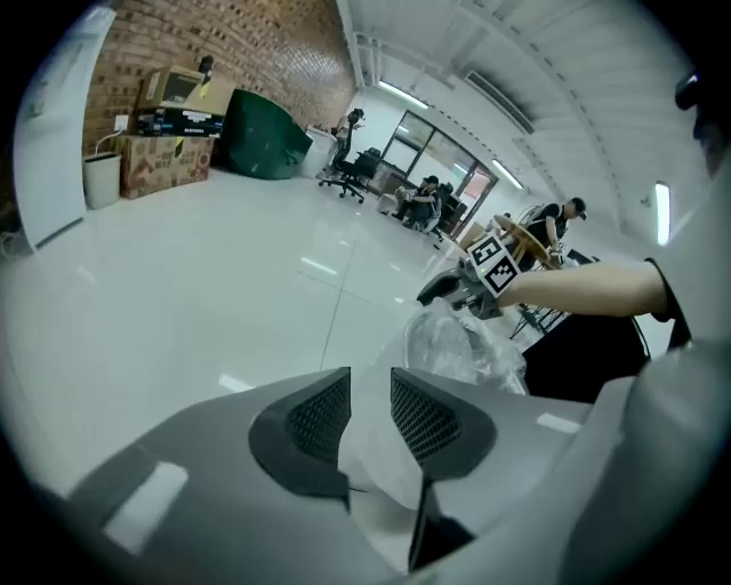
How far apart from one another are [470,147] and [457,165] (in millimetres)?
631

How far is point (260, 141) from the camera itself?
1.03 metres

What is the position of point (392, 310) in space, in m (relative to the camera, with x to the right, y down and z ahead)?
(0.104, 0.104, 0.740)

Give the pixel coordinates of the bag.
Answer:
(457,350)

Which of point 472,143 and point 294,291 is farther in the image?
point 472,143

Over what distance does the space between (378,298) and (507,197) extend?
6.27 metres

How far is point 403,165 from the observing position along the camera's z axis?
417.7 centimetres

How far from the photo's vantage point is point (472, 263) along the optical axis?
0.28m

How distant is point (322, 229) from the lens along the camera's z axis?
3.415 ft

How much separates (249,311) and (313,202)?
1275 millimetres

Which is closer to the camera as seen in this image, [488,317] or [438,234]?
[488,317]

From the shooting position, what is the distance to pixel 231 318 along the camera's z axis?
0.37 metres

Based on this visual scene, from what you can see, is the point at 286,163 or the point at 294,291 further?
the point at 286,163

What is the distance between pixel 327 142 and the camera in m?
2.39

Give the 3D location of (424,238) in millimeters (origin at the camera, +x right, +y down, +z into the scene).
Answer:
(915, -790, 2701)

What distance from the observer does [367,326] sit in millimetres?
593

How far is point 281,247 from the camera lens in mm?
695

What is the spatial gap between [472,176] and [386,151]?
2725 millimetres
